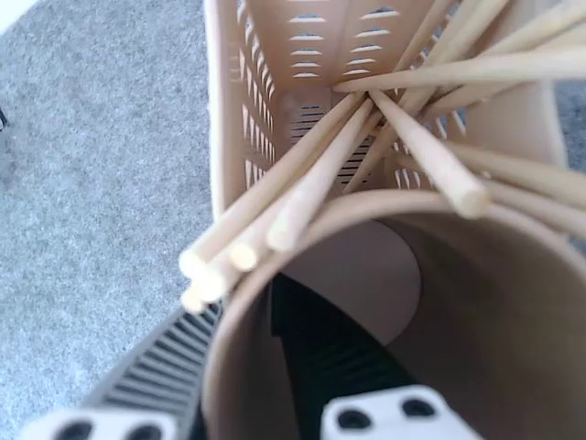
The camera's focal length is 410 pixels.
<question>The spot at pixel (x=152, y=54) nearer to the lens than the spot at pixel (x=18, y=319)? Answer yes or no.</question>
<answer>yes</answer>
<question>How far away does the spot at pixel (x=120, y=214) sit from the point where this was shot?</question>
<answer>about 28.5cm</answer>
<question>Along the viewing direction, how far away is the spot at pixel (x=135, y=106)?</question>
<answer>about 27.3cm</answer>
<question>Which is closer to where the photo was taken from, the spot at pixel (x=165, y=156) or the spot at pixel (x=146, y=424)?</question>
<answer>the spot at pixel (x=146, y=424)</answer>
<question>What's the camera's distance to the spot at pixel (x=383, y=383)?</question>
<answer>about 8.6cm</answer>
